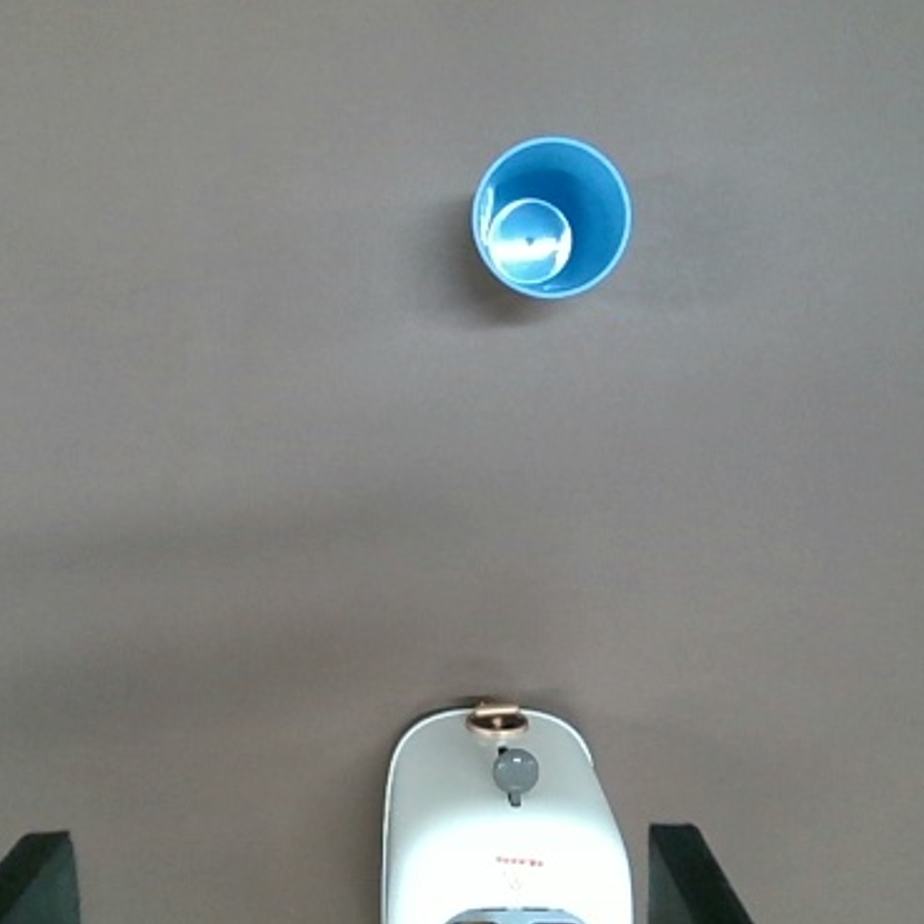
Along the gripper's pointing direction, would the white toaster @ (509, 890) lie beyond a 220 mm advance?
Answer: yes
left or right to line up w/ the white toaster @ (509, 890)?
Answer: right
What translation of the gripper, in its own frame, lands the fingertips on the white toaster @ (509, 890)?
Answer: right by 58 mm / down by 190 mm / forward by 327 mm
